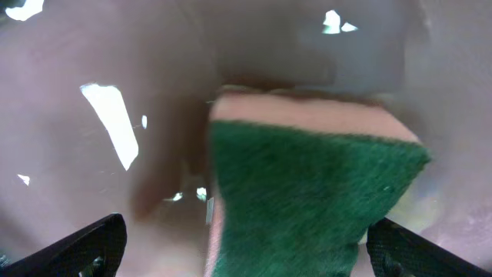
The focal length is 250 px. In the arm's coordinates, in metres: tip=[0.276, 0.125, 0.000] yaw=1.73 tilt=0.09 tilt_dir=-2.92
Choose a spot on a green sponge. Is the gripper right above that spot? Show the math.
Green sponge: at (307, 192)
Going straight down, the gripper lands at: (244, 217)
Gap right in the picture ≈ 0.018 m
Gap up in the picture ≈ 0.026 m
Picture right, in the arm's axes = (cos(yaw), sin(yaw)) = (cos(1.73), sin(1.73)) = (-0.159, 0.987)
Picture up, in the arm's axes = (-sin(yaw), cos(yaw)) = (-0.987, -0.159)
Move = gap right × picture right + gap up × picture up = 0.018 × (-0.159, 0.987) + 0.026 × (-0.987, -0.159) = (-0.029, 0.014) m
Goal = tip + move = (0.276, 0.125) + (-0.029, 0.014) = (0.247, 0.139) m
Length of the move = √((-0.029)² + 0.014²) = 0.032 m
Lined up (within 0.02 m)? 0.032 ≥ 0.02, so no
